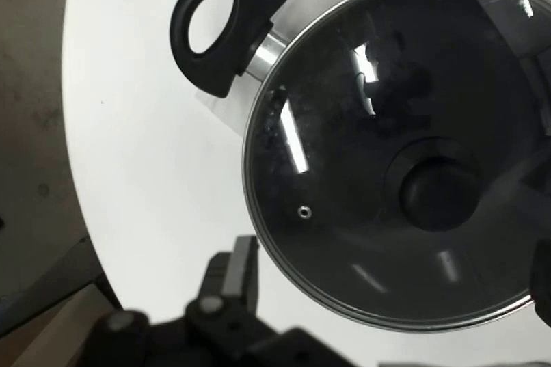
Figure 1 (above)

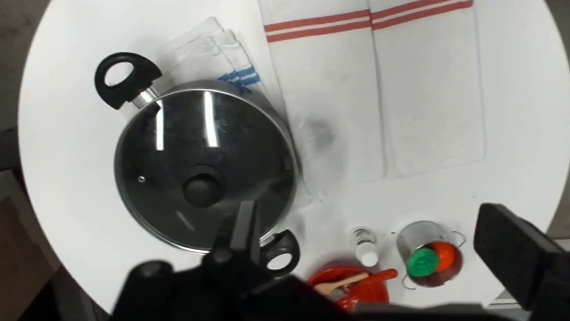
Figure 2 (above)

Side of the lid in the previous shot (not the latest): right.
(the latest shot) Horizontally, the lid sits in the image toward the left.
